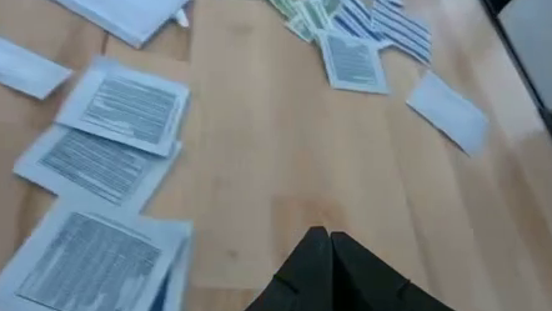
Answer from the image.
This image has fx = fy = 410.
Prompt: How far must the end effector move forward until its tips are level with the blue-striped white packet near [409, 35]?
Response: 270 mm.

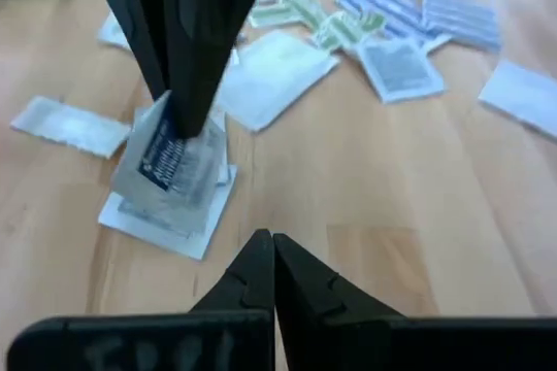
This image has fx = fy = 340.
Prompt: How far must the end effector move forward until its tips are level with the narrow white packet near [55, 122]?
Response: 82 mm.

